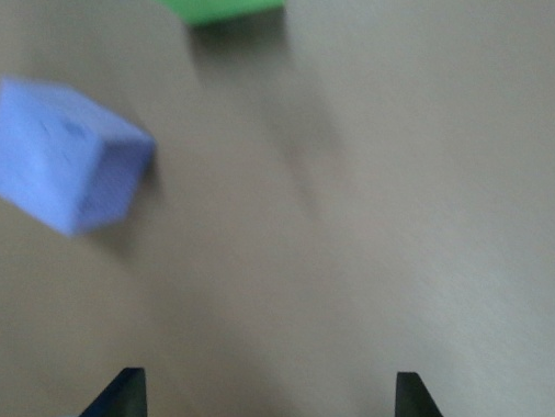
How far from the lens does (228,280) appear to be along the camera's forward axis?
0.290m

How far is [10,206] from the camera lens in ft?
1.002

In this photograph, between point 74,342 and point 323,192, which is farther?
point 74,342

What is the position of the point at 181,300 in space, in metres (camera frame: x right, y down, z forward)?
(-0.067, 0.064, 0.298)

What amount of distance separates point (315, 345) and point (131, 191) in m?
0.162

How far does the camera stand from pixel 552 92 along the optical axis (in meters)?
0.241

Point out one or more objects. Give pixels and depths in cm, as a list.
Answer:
- purple block [59, 157]: 22.9 cm

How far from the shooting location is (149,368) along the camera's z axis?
1.023ft

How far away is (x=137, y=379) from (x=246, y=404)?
18.6cm

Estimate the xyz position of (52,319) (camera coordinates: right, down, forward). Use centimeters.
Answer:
(-16.7, 8.3, 31.6)

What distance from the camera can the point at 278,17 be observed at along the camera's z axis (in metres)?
0.257

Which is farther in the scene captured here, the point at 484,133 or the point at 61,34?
the point at 61,34

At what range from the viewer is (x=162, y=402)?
0.315 metres

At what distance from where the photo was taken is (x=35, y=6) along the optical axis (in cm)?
27.8

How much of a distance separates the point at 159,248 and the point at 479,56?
0.768ft

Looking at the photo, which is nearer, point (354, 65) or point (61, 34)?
point (354, 65)

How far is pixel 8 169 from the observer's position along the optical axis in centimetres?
23.5

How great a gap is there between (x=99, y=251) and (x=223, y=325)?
0.330 ft
